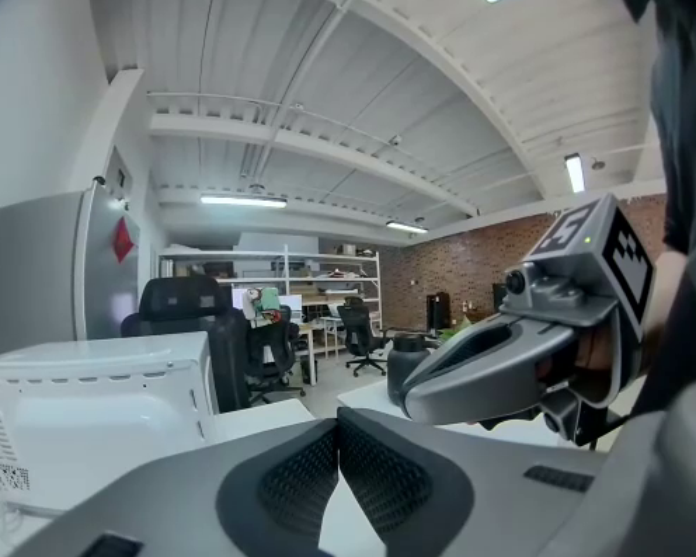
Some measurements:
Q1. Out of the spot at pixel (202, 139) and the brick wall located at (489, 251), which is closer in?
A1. spot at pixel (202, 139)

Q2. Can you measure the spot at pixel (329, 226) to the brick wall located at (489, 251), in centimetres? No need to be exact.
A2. 346

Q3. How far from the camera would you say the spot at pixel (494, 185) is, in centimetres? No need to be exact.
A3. 326

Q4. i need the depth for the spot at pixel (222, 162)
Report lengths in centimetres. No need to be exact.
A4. 233

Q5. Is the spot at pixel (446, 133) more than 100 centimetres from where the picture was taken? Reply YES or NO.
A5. YES

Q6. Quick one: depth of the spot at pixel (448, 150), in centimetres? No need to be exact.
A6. 253

